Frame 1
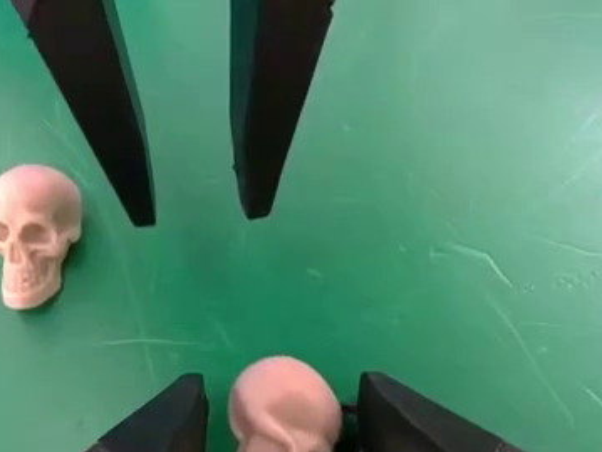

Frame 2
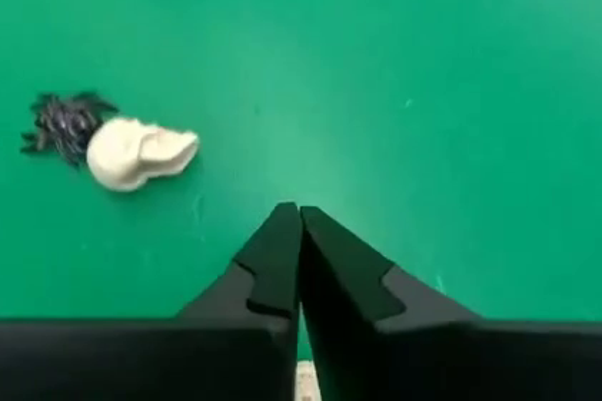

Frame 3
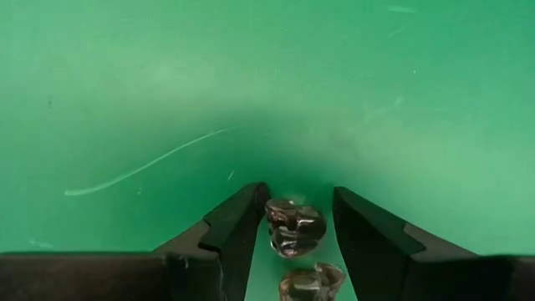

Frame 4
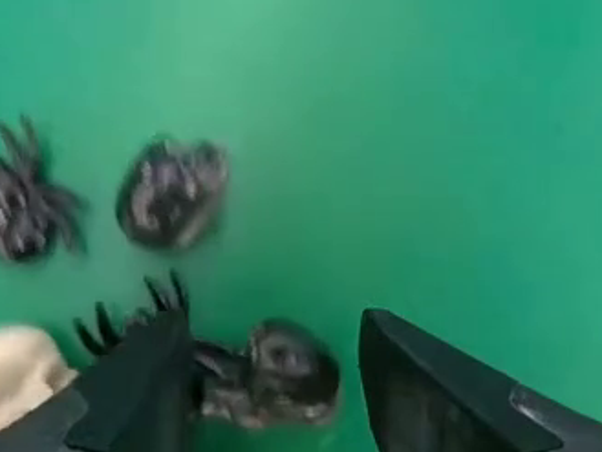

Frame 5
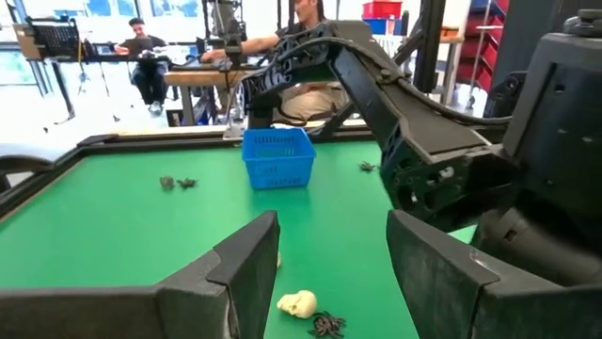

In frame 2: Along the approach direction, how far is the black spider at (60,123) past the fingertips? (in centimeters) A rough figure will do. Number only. 6
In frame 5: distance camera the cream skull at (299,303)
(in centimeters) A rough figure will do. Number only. 27
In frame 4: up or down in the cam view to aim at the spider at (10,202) up
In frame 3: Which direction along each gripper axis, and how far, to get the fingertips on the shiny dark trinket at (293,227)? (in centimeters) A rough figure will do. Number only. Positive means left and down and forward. [0, 0, -2]
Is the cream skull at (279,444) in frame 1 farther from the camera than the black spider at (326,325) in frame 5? No
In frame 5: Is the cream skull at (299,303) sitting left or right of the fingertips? left
